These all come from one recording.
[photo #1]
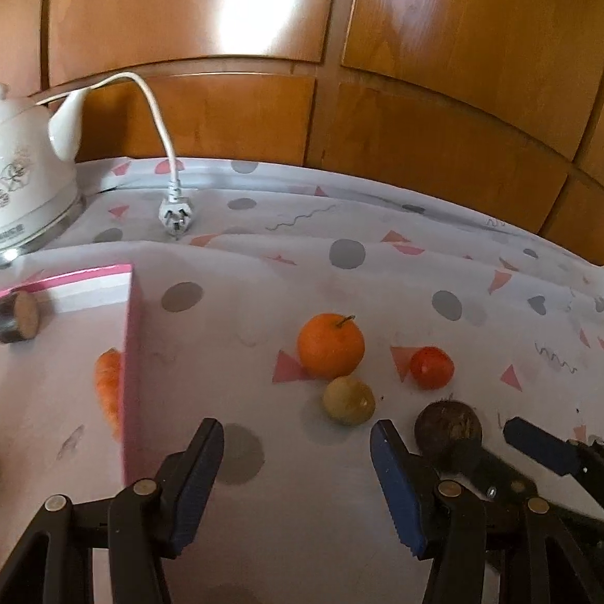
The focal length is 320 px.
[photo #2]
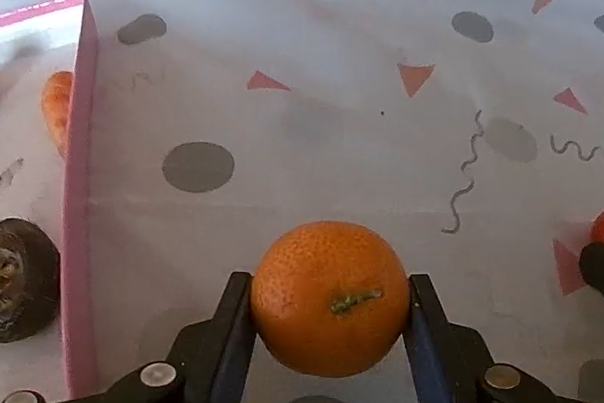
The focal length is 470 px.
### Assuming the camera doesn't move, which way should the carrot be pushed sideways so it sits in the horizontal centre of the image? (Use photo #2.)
Right

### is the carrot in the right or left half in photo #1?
Left

